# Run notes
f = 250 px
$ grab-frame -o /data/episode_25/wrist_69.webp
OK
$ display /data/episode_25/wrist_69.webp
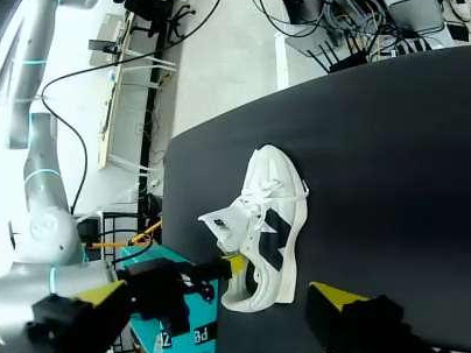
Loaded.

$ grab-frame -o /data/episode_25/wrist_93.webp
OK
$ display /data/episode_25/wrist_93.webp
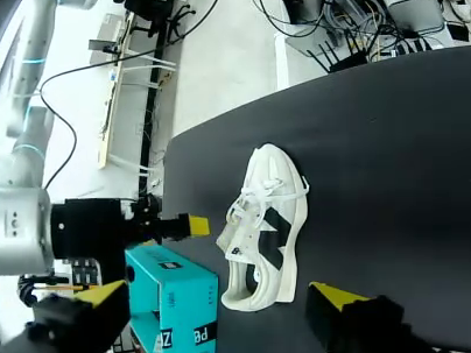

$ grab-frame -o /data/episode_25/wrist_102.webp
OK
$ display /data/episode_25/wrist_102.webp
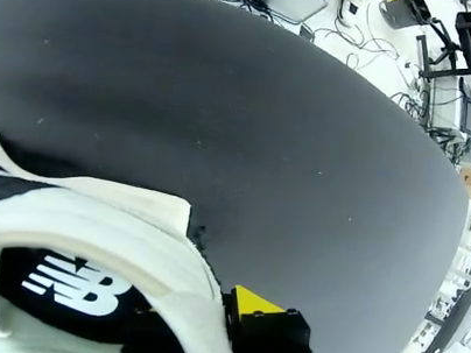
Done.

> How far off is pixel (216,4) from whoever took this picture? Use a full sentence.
The distance between the lens and pixel (216,4) is 146 millimeters.
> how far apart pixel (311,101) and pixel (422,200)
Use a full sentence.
In the real scene, pixel (311,101) and pixel (422,200) are separated by 213 millimeters, point to point.
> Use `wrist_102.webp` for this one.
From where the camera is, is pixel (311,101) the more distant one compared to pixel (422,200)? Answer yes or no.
No.
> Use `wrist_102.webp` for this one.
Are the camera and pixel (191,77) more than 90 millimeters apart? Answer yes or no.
Yes.
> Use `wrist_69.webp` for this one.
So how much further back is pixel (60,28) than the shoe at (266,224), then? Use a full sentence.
Measured from the camera, pixel (60,28) sits behind the shoe at (266,224) by 2125 millimeters.
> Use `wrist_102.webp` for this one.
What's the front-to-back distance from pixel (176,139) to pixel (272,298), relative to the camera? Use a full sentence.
Behind pixel (176,139), at a greater camera distance, sits pixel (272,298), by 41 millimeters.
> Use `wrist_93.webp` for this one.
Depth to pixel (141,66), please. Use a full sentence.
The depth at pixel (141,66) is 3042 millimeters.
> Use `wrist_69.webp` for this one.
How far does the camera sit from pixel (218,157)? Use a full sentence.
From where the picture was taken, pixel (218,157) is about 621 millimeters away.
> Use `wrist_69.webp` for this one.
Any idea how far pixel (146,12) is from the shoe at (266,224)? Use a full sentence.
The distance of pixel (146,12) from the shoe at (266,224) is about 3285 millimeters.
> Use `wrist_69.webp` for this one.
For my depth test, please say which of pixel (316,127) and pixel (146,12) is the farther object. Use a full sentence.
Between pixel (316,127) and pixel (146,12), the more distant from the lens is pixel (146,12).
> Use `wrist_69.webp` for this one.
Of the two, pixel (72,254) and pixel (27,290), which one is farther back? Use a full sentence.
Ranking pixel (72,254) and pixel (27,290) by depth, the farther comes out as pixel (72,254).
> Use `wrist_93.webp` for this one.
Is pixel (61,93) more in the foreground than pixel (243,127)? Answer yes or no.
No.
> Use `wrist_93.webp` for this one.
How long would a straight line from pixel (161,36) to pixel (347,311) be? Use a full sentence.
In the real scene, pixel (161,36) and pixel (347,311) are separated by 4269 millimeters, point to point.
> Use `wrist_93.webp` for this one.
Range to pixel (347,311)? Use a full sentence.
Pixel (347,311) appears at a camera distance of 67 millimeters.
